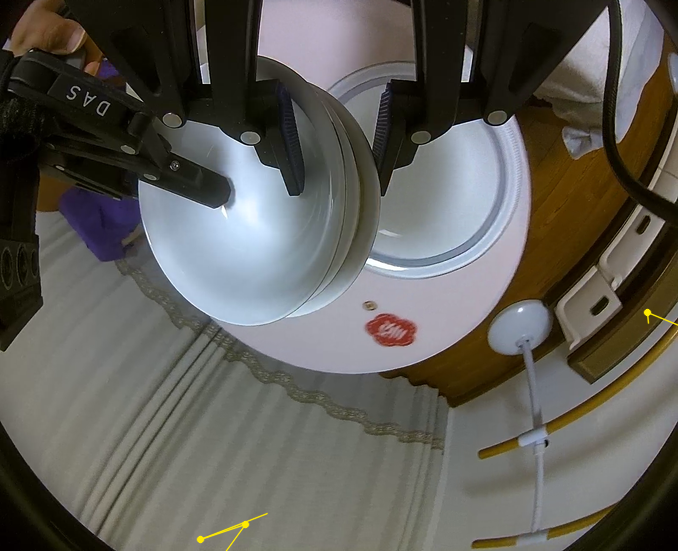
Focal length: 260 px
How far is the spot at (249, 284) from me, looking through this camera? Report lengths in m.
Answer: around 0.143 m
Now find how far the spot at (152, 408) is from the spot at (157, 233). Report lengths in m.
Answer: around 0.935 m
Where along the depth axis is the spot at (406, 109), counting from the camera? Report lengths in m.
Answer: around 0.069 m
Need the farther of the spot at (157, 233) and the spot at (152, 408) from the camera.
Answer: the spot at (152, 408)
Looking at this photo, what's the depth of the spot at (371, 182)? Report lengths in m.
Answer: around 0.106 m
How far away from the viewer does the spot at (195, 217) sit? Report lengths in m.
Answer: around 0.159 m
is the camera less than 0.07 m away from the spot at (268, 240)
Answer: no
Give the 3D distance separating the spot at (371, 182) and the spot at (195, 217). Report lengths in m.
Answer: around 0.119 m
